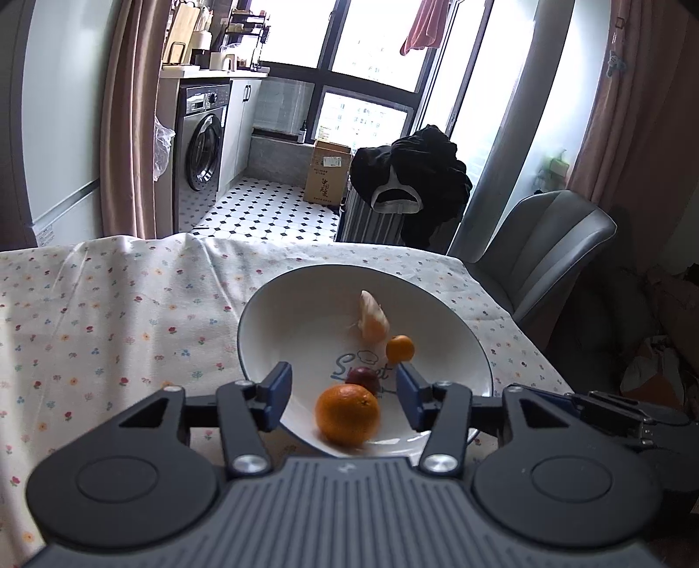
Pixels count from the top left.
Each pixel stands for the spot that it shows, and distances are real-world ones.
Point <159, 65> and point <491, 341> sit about 1181 millimetres from each other.
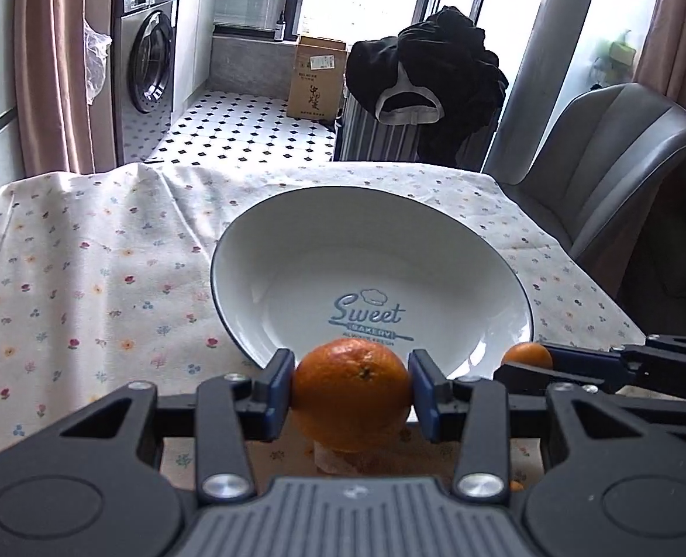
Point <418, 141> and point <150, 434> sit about 1182 millimetres from each other.
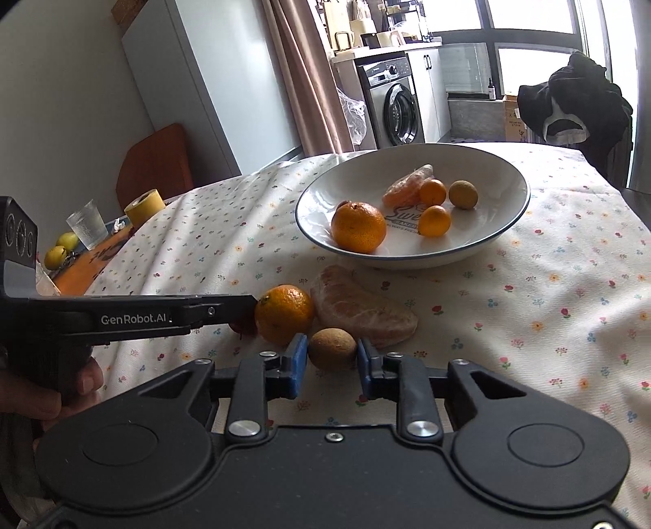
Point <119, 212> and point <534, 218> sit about 1452 millimetres from each other.
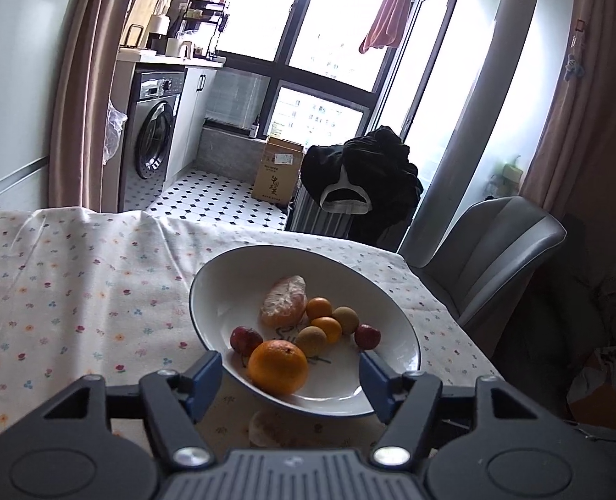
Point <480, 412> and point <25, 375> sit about 261 millimetres from each other.
